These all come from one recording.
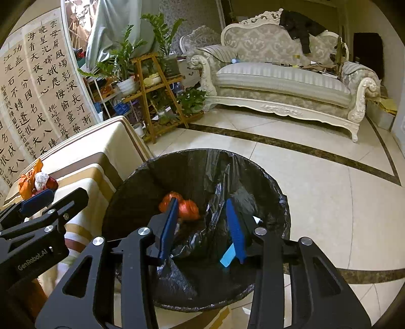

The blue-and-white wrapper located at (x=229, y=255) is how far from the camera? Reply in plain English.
0.209 m or so.
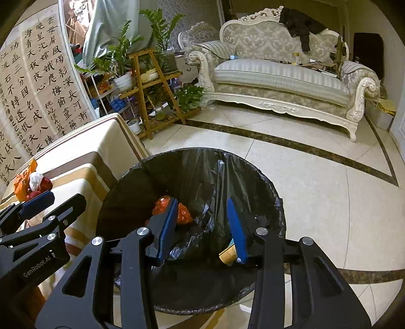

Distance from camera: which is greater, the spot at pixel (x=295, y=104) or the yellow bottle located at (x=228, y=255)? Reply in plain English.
The spot at pixel (x=295, y=104) sits farther back.
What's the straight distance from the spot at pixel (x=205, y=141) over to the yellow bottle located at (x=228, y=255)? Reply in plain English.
Looks like 1.060 m.
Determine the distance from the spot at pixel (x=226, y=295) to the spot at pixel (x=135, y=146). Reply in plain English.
0.377 m or so.
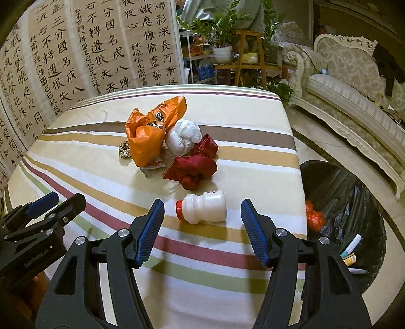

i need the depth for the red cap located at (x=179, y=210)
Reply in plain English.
Close to 0.120 m.
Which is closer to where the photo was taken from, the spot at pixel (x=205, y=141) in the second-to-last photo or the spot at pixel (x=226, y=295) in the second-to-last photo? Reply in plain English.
Pretty sure it's the spot at pixel (x=226, y=295) in the second-to-last photo.
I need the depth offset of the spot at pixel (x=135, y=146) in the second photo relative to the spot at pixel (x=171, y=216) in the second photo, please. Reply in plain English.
0.288 m more distance.
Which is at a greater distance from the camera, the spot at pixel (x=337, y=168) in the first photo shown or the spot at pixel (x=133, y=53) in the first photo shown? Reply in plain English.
The spot at pixel (x=133, y=53) in the first photo shown.
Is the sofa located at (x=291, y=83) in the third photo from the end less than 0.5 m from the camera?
No
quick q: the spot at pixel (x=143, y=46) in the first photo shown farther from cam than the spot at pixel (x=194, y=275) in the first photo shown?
Yes
